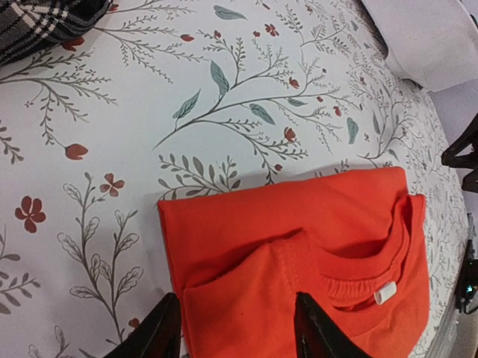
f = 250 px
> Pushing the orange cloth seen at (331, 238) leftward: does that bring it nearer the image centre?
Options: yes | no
yes
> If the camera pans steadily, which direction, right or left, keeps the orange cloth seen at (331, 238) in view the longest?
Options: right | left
right
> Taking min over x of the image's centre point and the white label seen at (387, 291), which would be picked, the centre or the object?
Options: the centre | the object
the centre
